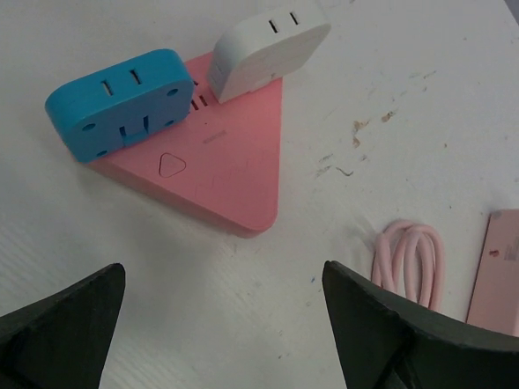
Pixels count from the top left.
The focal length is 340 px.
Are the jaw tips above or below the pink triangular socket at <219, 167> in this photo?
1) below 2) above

1

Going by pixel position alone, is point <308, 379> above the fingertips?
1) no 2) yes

1

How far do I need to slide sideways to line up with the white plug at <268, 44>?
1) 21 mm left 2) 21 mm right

2

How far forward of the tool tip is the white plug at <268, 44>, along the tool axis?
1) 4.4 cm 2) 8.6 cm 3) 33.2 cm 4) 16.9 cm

2

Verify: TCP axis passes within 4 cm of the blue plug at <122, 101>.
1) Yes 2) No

2

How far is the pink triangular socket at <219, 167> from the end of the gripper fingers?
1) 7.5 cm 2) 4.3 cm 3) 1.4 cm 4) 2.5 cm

1

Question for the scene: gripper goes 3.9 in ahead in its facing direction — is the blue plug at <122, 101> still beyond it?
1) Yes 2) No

2

